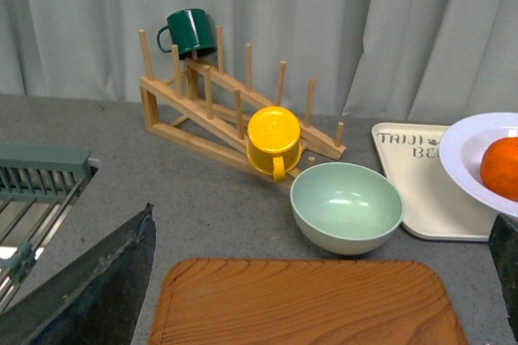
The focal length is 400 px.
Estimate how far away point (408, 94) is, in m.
0.751
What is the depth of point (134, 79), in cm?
74.9
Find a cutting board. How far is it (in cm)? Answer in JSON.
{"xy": [303, 328], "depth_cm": 38.8}
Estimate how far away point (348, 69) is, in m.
0.728
